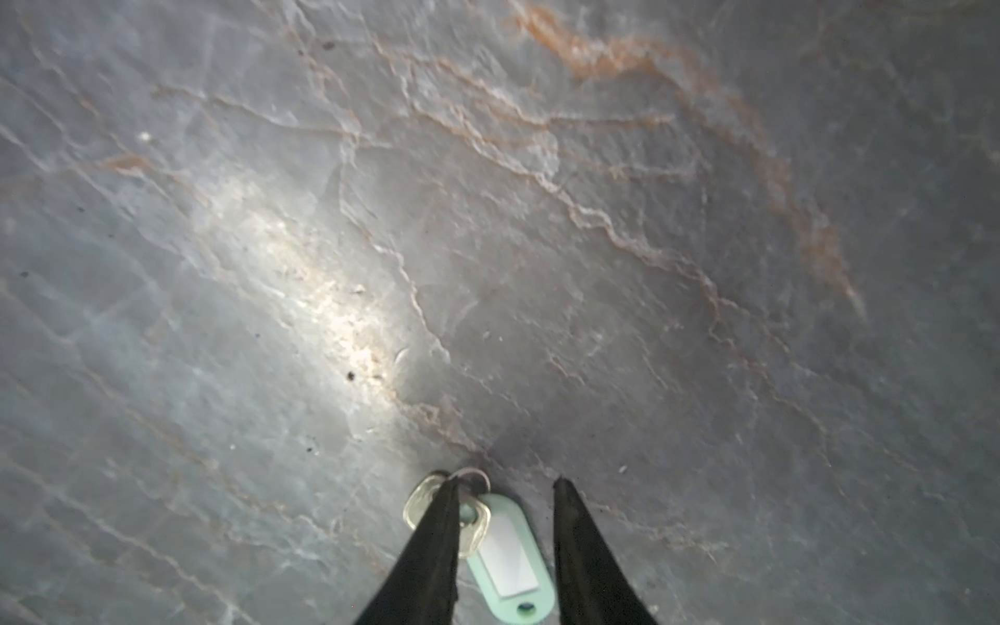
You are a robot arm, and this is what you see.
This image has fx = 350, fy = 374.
the pale white tag breadth (cm)	1.4
depth reading for the silver key (cm)	10.7
the pale white tag observed depth (cm)	11.2
